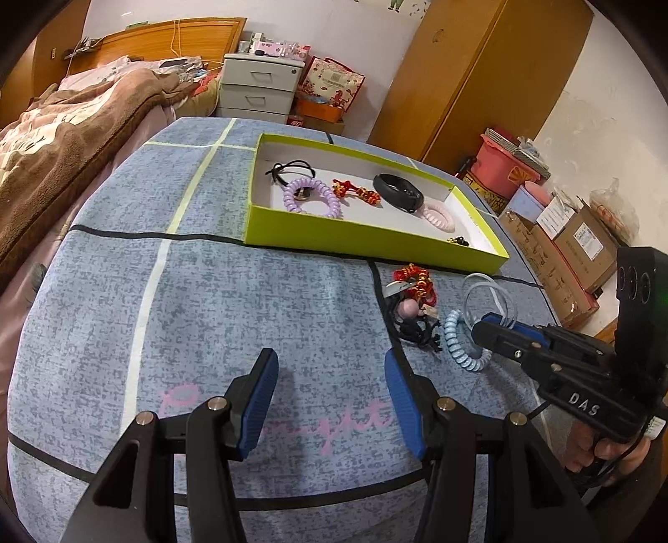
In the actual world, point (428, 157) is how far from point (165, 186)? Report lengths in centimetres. 112.8 centimetres
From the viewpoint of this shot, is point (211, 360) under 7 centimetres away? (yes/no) no
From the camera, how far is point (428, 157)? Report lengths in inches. 39.5 inches
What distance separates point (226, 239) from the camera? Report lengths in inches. 6.7 inches
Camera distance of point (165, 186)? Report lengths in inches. 7.3 inches
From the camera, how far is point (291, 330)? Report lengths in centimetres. 14.6 centimetres
